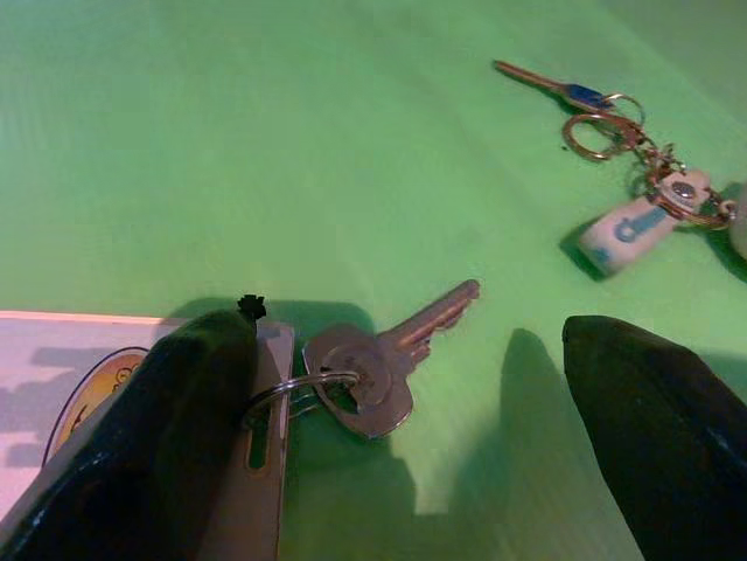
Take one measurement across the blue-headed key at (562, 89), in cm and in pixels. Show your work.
Actual size ≈ 4.7 cm
Opposite edges: (495, 63), (611, 109)
Size in the image = √((611 - 495)² + (109 - 63)²) = 125 px
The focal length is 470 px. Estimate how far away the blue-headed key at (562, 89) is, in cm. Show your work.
Distance = focal length × actual size / size in the image = 470 × 4.7 / 125 = 17.7 cm
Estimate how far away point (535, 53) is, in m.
0.193
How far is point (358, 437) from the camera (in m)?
0.101
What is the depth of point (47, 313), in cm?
10.6
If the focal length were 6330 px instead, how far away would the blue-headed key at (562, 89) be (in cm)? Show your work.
Distance = focal length × actual size / size in the image = 6330 × 4.7 / 125 = 238.0 cm
